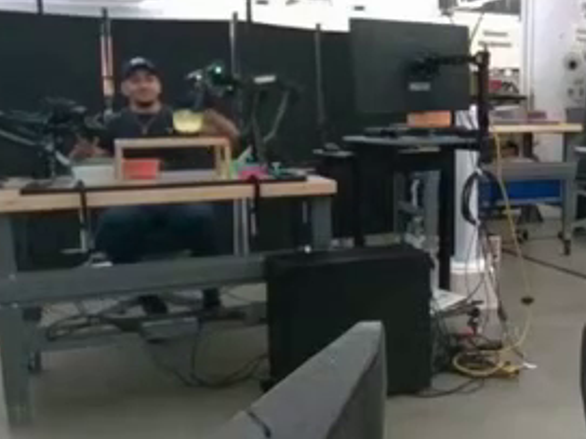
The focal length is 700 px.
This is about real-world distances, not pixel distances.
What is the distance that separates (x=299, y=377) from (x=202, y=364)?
3.11 m

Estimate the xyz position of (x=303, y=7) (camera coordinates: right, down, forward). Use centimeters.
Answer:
(8.6, -134.0, 450.9)

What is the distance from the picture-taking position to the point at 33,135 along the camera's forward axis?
301.7 cm

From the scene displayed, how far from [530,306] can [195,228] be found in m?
1.80

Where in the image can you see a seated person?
(150, 117)

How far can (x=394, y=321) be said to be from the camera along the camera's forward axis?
2582mm

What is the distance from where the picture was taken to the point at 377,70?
283.7 cm

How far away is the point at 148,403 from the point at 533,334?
5.608 feet

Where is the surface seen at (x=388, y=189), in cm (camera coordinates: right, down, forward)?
(46.9, -14.6, 338.2)

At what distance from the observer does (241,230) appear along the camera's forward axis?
2.95m

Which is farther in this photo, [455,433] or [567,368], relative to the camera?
[567,368]

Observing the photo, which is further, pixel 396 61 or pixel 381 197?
pixel 381 197

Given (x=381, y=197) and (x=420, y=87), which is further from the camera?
(x=381, y=197)

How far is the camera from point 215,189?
8.389 feet

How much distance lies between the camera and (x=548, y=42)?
4.80 metres

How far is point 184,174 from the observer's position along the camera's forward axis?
278.4 centimetres

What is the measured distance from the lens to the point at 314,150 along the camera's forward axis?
309.8 cm

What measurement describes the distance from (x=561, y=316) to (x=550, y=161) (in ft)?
4.82
